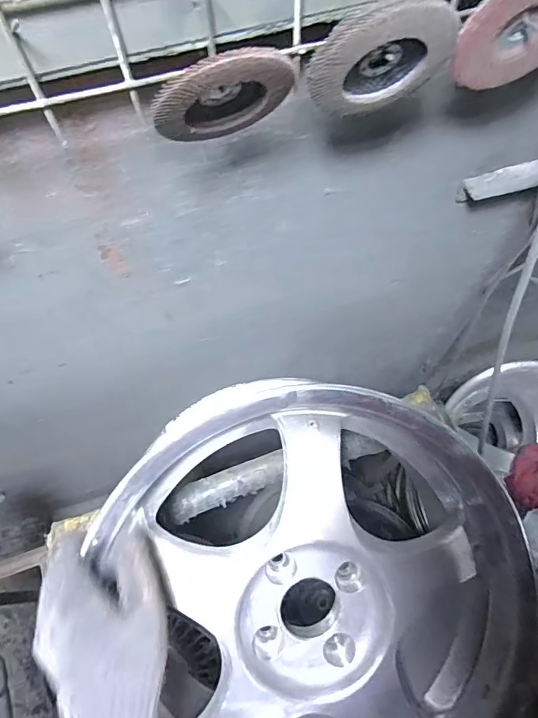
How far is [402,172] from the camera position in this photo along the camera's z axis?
0.500 m

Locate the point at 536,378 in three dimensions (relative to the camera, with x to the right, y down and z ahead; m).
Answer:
(0.567, 0.042, 0.965)

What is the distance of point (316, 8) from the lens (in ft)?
0.971

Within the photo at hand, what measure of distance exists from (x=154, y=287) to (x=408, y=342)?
1.754ft

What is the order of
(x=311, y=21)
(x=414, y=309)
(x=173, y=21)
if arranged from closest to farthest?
(x=173, y=21) → (x=311, y=21) → (x=414, y=309)

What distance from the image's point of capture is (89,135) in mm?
364

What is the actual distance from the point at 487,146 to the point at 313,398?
0.339 metres

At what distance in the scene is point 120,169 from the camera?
0.400 metres

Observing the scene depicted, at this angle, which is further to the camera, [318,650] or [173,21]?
[318,650]

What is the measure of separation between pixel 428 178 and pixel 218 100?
0.990 ft

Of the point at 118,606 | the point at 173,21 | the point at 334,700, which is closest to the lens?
the point at 173,21

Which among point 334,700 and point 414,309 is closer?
point 334,700

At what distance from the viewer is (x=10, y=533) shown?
123.5 cm

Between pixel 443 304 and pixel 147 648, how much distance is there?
665mm

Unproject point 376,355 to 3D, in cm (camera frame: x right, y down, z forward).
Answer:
(20.9, -0.7, 88.7)

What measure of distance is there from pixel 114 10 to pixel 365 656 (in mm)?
541

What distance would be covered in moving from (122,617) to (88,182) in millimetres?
357

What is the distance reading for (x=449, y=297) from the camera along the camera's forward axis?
0.766 metres

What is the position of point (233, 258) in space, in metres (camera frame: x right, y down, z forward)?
(-0.042, -0.121, 0.554)

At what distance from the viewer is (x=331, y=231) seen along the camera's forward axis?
556mm

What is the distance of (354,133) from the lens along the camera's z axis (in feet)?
1.424

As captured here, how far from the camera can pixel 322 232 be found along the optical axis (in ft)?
1.816

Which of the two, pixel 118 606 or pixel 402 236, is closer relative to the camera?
pixel 118 606
